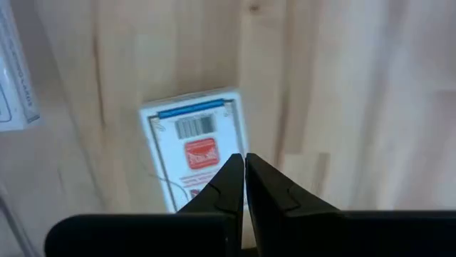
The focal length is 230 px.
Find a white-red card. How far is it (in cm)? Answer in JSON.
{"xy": [213, 158], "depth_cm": 18.3}
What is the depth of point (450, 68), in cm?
22.6
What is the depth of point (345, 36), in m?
0.192
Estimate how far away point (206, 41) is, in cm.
17.1
